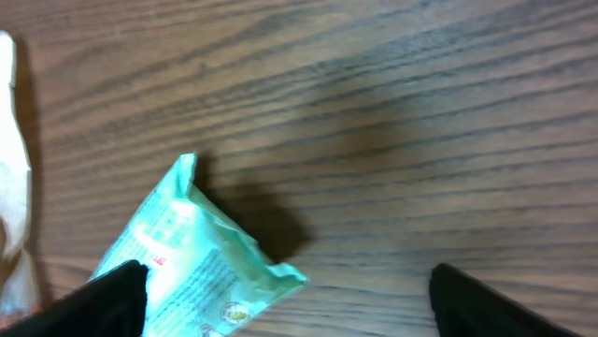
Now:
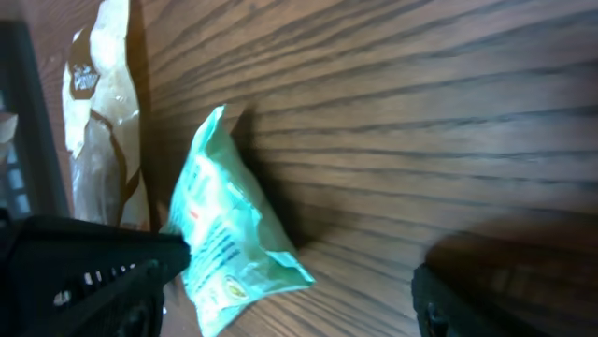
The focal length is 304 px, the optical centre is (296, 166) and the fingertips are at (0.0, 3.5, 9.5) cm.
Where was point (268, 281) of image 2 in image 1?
[270, 292]
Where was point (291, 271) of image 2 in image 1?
[287, 277]
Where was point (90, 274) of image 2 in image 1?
out of view
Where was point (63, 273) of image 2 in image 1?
out of view
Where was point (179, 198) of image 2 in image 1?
[132, 251]
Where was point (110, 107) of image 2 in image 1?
out of view
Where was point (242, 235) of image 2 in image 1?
[238, 261]
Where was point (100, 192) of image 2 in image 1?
out of view
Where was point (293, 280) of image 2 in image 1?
[290, 284]
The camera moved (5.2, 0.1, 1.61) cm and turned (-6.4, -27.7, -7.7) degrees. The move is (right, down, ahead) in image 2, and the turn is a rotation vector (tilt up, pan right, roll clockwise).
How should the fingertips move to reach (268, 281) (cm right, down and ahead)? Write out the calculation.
In image 1: (270, 292)
Lens distortion: small
Corrected for the turn = (270, 292) rotated by (6.4, 27.7, 7.7) degrees = (406, 266)
Shift in x = 406 - 268 = 138 px
Pixels from centre = 406 - 296 = 110 px
Depth = (focal length × move right - pixels from centre × move ahead) / shift = (304 × 5.2 - 110 × 1.61) / 138 = (1580.8 - 177.1) / 138 = 1403.7 / 138 = 10.2 cm
Right of the camera = (x - centre x) × depth / focal length = (268 - 296) × 10.2 / 304 = -0.9 cm
Down from the camera = (y - centre y) × depth / focal length = (281 - 166) × 10.2 / 304 = 3.9 cm
Offset = (right, down, depth) - fingertips = (-0.9, 3.9, 10.2) - (0.0, 3.5, 9.5) = (-0.9, 0.4, 0.7) cm
If I closed now, would that point be between the fingertips? yes
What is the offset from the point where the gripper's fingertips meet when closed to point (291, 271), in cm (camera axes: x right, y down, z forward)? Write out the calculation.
In image 1: (287, 277)
Lens distortion: small
Corrected for the turn = (287, 277) rotated by (6.4, 27.7, 7.7) degrees = (427, 256)
Shift in x = 427 - 291 = 136 px
Pixels from centre = 427 - 296 = 131 px
Depth = (focal length × move right - pixels from centre × move ahead) / shift = (304 × 5.2 - 131 × 1.61) / 136 = (1580.8 - 210.91) / 136 = 1369.89 / 136 = 10.1 cm
Right of the camera = (x - centre x) × depth / focal length = (291 - 296) × 10.1 / 304 = -0.2 cm
Down from the camera = (y - centre y) × depth / focal length = (271 - 166) × 10.1 / 304 = 3.5 cm
Offset = (right, down, depth) - fingertips = (-0.2, 3.5, 10.1) - (0.0, 3.5, 9.5) = (-0.2, 0.0, 0.6) cm
If I closed now, would that point be between the fingertips? maybe
